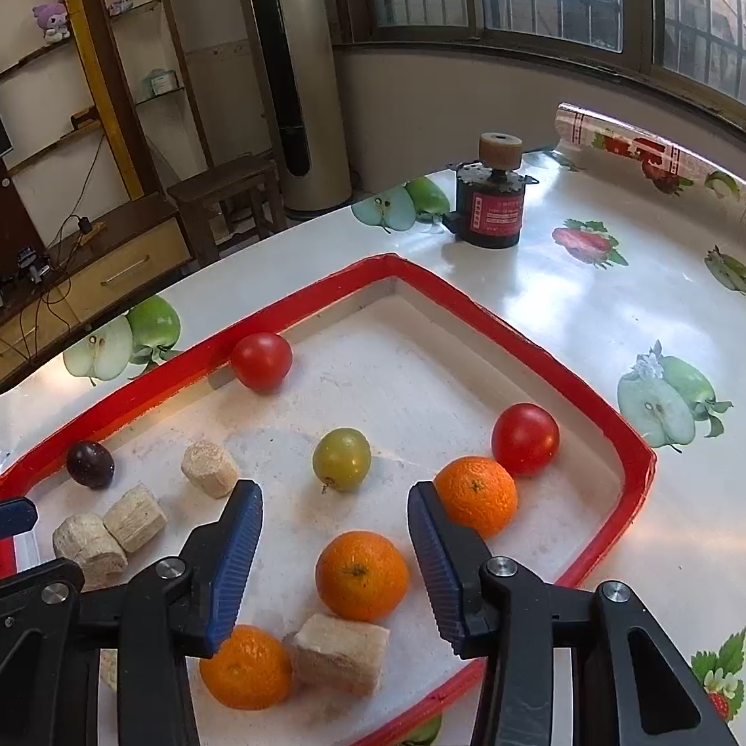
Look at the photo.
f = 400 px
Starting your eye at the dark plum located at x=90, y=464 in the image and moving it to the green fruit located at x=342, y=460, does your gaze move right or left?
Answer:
Right
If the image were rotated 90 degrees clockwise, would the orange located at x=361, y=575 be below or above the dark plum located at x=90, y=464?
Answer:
Below
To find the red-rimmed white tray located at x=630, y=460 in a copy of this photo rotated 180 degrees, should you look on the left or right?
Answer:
Left
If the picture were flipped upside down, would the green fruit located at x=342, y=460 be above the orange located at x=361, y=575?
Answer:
No
